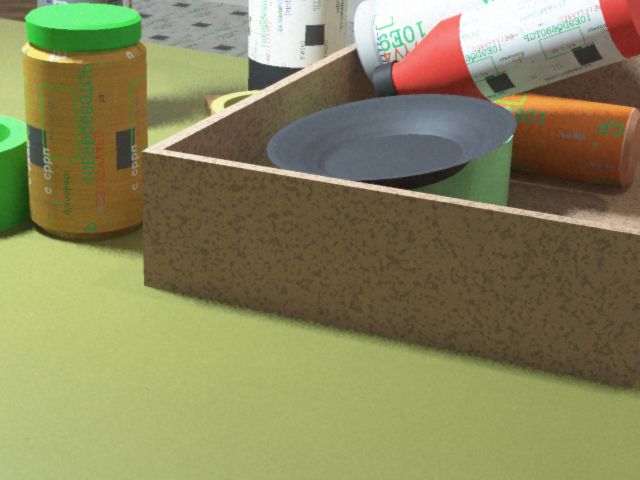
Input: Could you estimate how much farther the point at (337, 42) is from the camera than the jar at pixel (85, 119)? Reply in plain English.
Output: Depth-wise, the point at (337, 42) exceeds the jar at pixel (85, 119) by 27.9cm.
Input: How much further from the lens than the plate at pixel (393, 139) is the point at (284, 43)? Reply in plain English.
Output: The front-to-back separation from the plate at pixel (393, 139) back to the point at (284, 43) is 22.4cm.
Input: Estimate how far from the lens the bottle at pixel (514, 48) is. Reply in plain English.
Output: The estimated depth of the bottle at pixel (514, 48) from the camera is 78.3cm.
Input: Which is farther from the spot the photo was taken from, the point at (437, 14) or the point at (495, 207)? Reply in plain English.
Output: Comparing the point at (437, 14) with the point at (495, 207), the object at greater depth is the point at (437, 14).
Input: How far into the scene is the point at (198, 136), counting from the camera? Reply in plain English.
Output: Measured from the camera, the point at (198, 136) is 71.7cm away.
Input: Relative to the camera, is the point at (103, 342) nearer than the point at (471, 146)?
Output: Yes.
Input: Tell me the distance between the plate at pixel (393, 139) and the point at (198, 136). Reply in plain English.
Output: The distance of the plate at pixel (393, 139) from the point at (198, 136) is about 12.3cm.
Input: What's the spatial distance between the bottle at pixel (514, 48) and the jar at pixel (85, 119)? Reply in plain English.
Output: The real-world distance between the bottle at pixel (514, 48) and the jar at pixel (85, 119) is approximately 25.5cm.
